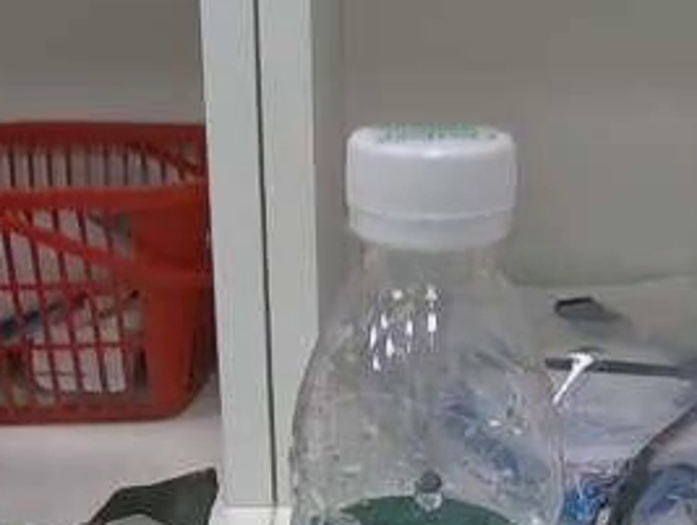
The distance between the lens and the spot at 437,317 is 7.3 inches.
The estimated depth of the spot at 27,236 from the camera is 16.3 inches.
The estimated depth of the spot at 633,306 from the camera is 20.3 inches.
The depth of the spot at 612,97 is 22.1 inches.
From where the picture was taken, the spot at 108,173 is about 22.6 inches away.
